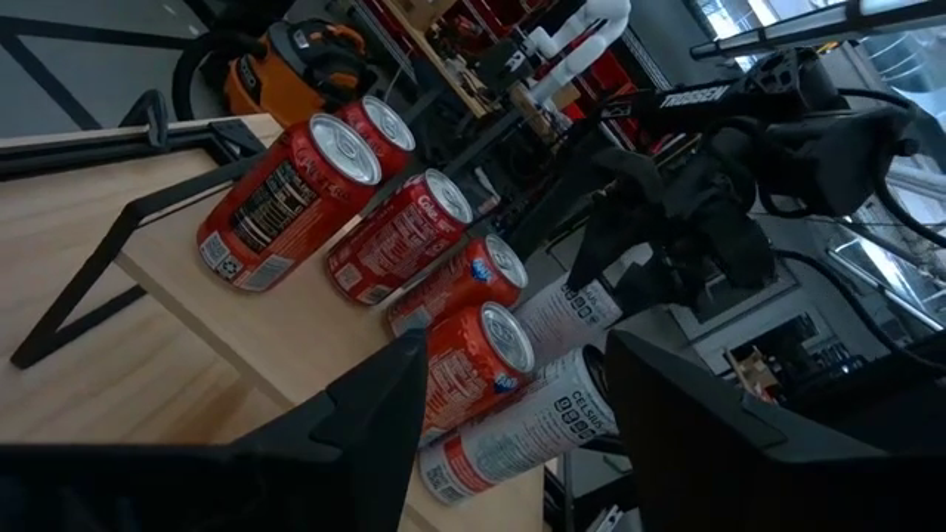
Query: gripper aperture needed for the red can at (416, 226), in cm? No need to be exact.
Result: The red can at (416, 226) measures 6 centimeters across.
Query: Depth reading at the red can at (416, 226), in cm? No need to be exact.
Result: The picture puts the red can at (416, 226) at a depth of 37 centimeters.
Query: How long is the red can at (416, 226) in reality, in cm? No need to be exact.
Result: At full length, the red can at (416, 226) measures close to 13 centimeters.
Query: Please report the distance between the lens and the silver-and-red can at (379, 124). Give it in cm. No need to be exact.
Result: The distance from the camera to the silver-and-red can at (379, 124) comes out to 36 centimeters.
